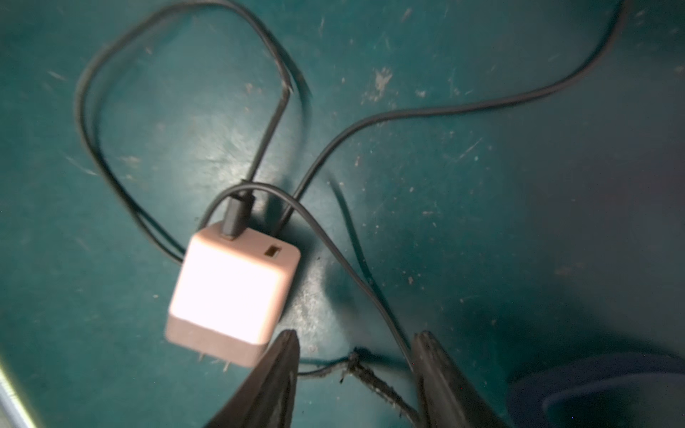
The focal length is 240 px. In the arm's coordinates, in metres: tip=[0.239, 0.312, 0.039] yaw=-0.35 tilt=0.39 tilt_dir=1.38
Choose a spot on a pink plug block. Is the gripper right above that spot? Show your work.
Pink plug block: pixel (229, 289)
Spot straight below the gripper: (353, 312)
Offset right in the image ≈ -0.049 m
Offset up in the image ≈ 0.020 m
Image right, in the arm's axes = (cos(yaw), sin(yaw)) = (cos(-0.35), sin(-0.35)) = (0.939, -0.343)
Image up, in the arm's axes = (-sin(yaw), cos(yaw)) = (0.343, 0.939)
Move = offset right × image right + offset up × image up = -0.049 × (0.939, -0.343) + 0.020 × (0.343, 0.939) = (-0.039, 0.036) m
Target = tip + move = (0.239, 0.312) + (-0.039, 0.036) = (0.200, 0.348) m
Length of the move = √((-0.039)² + 0.036²) = 0.053 m
Lined up (within 0.02 m)? 0.053 ≥ 0.02, so no
